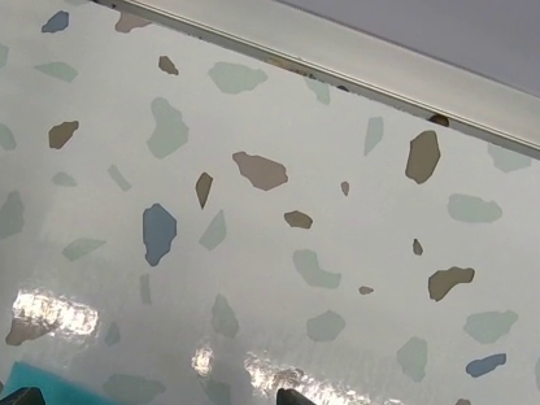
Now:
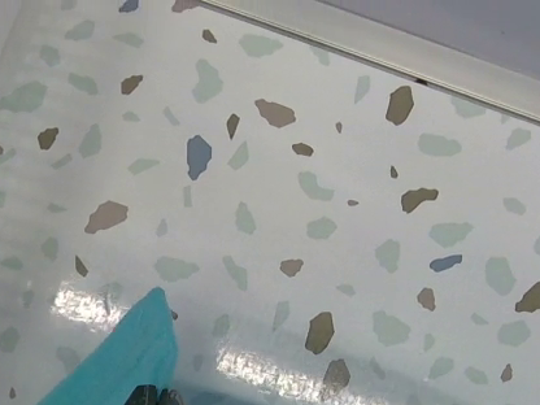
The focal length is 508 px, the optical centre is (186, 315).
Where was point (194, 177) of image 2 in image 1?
[153, 261]
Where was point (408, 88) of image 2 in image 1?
[433, 134]
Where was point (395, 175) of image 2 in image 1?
[419, 251]
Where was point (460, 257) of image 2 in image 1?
[503, 357]
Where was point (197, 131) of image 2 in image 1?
[156, 198]
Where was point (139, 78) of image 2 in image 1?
[73, 125]
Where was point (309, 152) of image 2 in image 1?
[307, 223]
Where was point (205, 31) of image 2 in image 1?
[162, 59]
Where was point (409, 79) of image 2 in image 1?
[434, 121]
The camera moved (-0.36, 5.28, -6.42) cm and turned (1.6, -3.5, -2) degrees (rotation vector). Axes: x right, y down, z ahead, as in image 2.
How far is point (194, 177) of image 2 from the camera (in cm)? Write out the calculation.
In image 1: (153, 261)
Lens distortion: small
With the camera's turn undone = (153, 261) rotated by (-1.6, 3.5, 2) degrees = (186, 275)
Disparity in y = 275 − 177 = 98 px
Pixels from centre = 275 − 315 = -40 px
Depth = (focal length × move down − pixels from centre × move ahead) ÷ disparity = (508 × 5.28 − (-40) × (-6.42)) ÷ 98 = (2682.24 − 256.8) ÷ 98 = 2425.44 ÷ 98 = 24.7 cm
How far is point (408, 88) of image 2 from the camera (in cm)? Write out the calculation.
In image 1: (433, 134)
Lens distortion: small
With the camera's turn undone = (433, 134) rotated by (-1.6, 3.5, 2) degrees = (476, 154)
Disparity in x = 476 − 408 = 68 px
Pixels from centre = 476 − 186 = 290 px
Depth = (focal length × move right − pixels from centre × move ahead) ÷ disparity = (508 × (-0.36) − 290 × (-6.42)) ÷ 68 = (-182.88 − (-1861.8)) ÷ 68 = 1678.92 ÷ 68 = 24.7 cm
